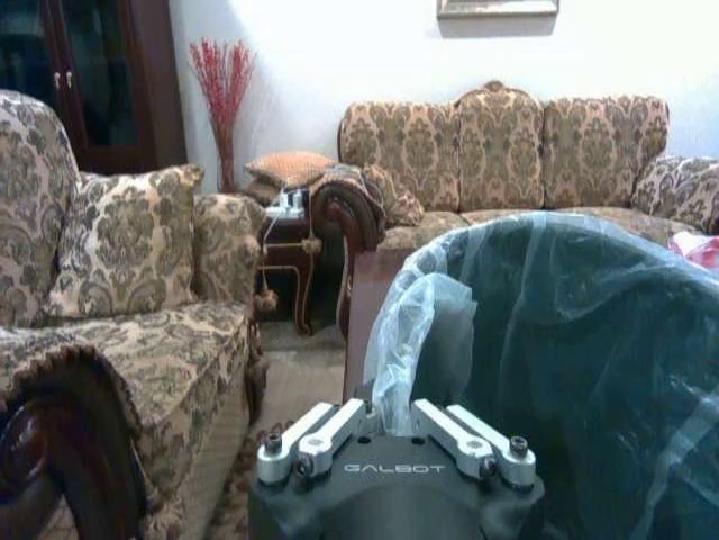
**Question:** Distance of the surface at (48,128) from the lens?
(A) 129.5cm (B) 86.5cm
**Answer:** A

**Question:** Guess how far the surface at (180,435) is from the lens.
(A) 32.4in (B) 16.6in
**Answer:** A

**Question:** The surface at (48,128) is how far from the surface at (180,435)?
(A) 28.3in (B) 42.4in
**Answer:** B

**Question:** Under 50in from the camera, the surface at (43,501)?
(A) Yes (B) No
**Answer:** A

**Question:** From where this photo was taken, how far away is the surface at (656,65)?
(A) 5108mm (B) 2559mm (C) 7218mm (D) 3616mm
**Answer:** B

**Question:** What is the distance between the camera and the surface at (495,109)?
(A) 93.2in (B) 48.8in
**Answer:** A

